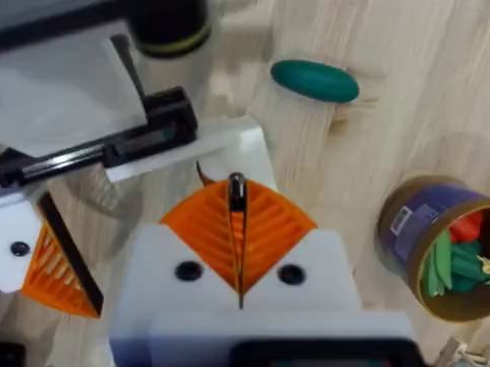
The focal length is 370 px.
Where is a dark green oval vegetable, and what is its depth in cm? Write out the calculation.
Position in the image: (313, 80)
Opposite edges: (270, 69), (358, 91)
Span in pixels = √((358 − 270)² + (91 − 69)²) = 91 px
Actual span ≈ 8.9 cm
Distance from the camera = focal length × actual span ÷ span in pixels = 370 × 8.9 ÷ 91 = 36.2 cm
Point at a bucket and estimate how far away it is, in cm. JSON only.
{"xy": [432, 199], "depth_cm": 38.9}
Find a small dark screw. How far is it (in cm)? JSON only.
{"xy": [189, 270], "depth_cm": 12.6}
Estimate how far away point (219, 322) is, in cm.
9.9
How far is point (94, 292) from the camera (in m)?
0.246
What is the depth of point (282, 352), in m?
0.090
